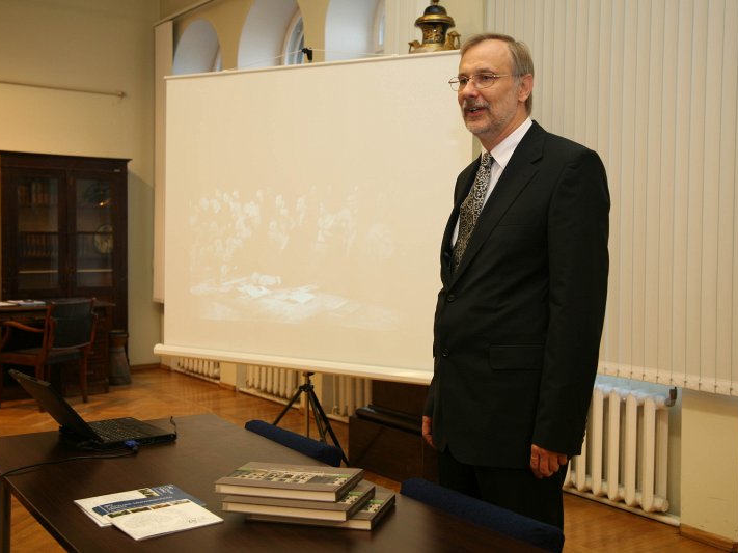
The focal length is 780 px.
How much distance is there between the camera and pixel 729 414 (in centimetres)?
339

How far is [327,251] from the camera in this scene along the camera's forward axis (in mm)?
3512

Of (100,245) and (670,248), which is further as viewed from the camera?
(100,245)

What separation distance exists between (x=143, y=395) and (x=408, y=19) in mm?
4444

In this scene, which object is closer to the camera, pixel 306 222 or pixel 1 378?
pixel 306 222

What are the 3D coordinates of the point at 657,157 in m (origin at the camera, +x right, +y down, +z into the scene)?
(1.32, -0.55, 3.57)

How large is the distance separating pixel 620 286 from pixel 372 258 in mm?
1241

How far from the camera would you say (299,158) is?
3.55m

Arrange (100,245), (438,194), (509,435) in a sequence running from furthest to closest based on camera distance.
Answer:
(100,245) > (438,194) > (509,435)

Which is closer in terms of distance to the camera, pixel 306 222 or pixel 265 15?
pixel 306 222

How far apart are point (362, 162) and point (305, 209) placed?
34cm

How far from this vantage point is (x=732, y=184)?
129 inches

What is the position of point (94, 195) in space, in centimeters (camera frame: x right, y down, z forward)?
(-265, -78, 762)

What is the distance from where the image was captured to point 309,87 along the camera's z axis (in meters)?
3.53

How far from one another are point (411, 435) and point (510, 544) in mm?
2869

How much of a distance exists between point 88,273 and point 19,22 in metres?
2.52

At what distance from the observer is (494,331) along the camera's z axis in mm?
1914

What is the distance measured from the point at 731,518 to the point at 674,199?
141 cm

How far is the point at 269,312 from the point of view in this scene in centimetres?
363

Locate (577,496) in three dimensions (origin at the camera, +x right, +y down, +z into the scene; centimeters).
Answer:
(110, 116, 412)

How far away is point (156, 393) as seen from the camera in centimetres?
712

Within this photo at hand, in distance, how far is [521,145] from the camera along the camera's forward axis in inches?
77.9

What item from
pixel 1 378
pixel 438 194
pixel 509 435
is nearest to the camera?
pixel 509 435
